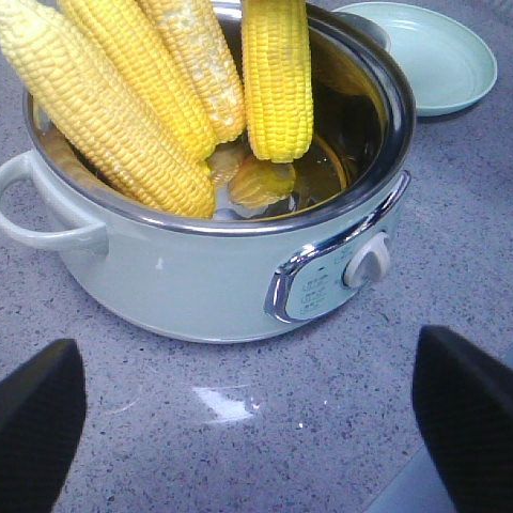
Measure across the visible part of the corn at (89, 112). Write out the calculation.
True span ≈ 4.4 cm
Edges: (65, 135), (124, 82)
Apparent span = sqrt((124 - 65)^2 + (135 - 82)^2) = 79 px
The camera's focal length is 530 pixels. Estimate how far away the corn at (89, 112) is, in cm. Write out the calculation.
Depth = focal length * true span / apparent span = 530 * 4.4 / 79 = 29.5 cm
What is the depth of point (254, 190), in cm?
41.9
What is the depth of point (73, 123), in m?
0.292
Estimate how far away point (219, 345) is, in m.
0.368
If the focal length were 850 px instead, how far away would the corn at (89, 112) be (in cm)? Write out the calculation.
Depth = focal length * true span / apparent span = 850 * 4.4 / 79 = 47.3 cm
